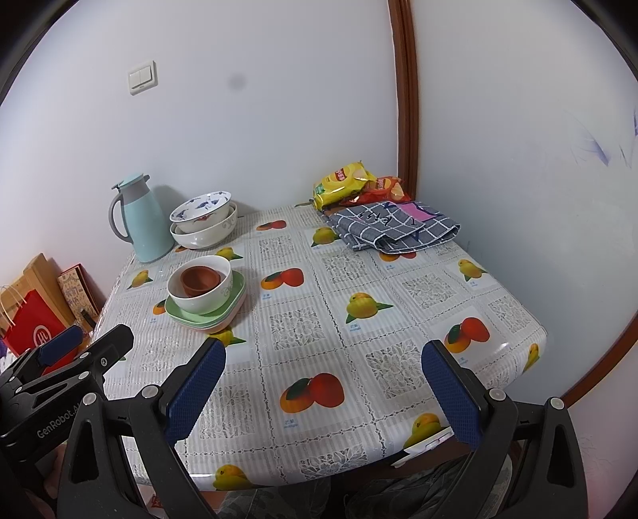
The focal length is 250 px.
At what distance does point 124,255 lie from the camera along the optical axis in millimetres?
651

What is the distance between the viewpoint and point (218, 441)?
23.4 centimetres

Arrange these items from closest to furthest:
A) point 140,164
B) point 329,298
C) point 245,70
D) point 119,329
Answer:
point 119,329 → point 329,298 → point 245,70 → point 140,164

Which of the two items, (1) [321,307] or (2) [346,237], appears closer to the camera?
(1) [321,307]

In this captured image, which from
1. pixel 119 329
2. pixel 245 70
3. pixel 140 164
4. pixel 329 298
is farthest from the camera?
pixel 140 164

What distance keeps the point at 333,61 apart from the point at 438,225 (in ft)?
1.895

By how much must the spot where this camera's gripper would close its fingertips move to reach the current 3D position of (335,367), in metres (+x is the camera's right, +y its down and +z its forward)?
(0.015, 0.093, 0.190)

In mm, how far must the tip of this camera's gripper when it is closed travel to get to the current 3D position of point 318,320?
261

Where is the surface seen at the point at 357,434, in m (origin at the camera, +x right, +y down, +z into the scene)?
(0.039, 0.190, 0.243)

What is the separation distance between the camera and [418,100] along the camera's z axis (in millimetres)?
619

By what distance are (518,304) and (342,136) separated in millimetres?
674

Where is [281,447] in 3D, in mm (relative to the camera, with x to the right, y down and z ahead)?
(-49, 205, 232)

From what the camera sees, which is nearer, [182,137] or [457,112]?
[457,112]

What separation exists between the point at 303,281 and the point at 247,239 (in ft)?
0.725

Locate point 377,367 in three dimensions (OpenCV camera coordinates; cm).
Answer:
(7.3, 12.9, 31.4)

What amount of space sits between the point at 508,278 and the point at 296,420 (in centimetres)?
58.1

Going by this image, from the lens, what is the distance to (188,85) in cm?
45.9

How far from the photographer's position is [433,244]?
516mm

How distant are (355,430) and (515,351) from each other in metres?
0.281

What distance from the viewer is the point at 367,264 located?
0.488 meters

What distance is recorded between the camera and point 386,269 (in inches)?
18.82

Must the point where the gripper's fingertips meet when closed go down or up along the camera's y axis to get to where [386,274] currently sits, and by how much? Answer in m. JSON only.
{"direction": "up", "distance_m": 0.032}

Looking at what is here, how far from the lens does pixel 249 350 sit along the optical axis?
34.5 cm

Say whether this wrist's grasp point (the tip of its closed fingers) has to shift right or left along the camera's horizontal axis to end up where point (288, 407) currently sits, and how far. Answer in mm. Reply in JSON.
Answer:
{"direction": "left", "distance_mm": 46}

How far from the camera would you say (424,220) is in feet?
1.822

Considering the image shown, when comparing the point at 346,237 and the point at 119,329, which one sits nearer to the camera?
the point at 119,329

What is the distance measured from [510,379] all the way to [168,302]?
597 millimetres
